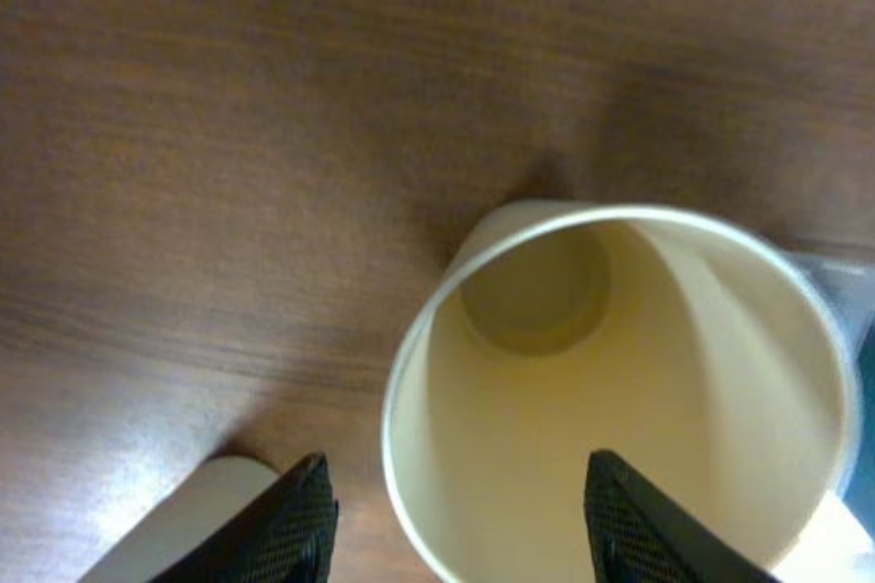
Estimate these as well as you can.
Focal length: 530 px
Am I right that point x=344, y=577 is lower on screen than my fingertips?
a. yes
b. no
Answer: a
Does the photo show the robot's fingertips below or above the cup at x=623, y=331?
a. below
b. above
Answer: a
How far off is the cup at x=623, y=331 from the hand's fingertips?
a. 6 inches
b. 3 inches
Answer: a
